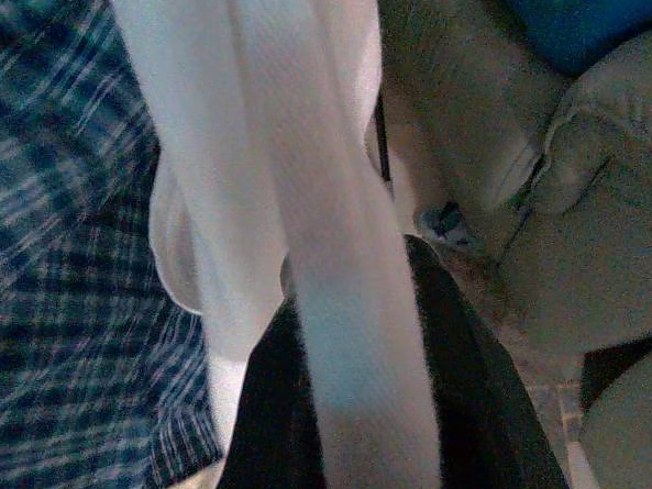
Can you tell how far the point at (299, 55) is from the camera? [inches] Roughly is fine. 2 in
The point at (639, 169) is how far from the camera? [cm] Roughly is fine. 35 cm
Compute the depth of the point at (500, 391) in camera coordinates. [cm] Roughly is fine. 6 cm
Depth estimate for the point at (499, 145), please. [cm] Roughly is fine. 47 cm
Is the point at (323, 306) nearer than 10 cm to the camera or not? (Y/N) Y
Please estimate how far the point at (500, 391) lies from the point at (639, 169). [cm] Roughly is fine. 37 cm
